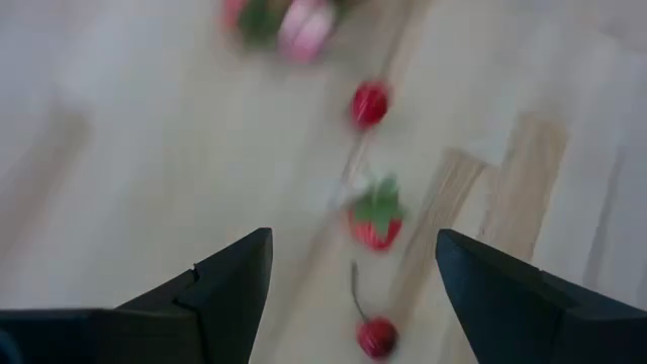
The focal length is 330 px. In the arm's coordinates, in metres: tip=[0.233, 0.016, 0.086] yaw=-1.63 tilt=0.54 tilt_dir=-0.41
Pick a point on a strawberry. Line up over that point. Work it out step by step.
Strawberry: at (376, 215)
Going straight down, the gripper lands at: (314, 240)
Error right in the image ≈ 0.029 m
Error up in the image ≈ 0.014 m
Image right, in the arm's axes = (cos(yaw), sin(yaw)) = (cos(-1.63), sin(-1.63)) = (-0.059, -0.998)
Image up, in the arm's axes = (-sin(yaw), cos(yaw)) = (0.998, -0.059)
Move = error right × image right + error up × image up = 0.029 × (-0.059, -0.998) + 0.014 × (0.998, -0.059) = (0.012, -0.030) m
Target = tip + move = (0.233, 0.016) + (0.012, -0.030) = (0.245, -0.014) m
Distance to move = √(0.012² + (-0.030)²) = 0.032 m
Lined up already (within 0.02 m)? 0.032 ≥ 0.02, so no
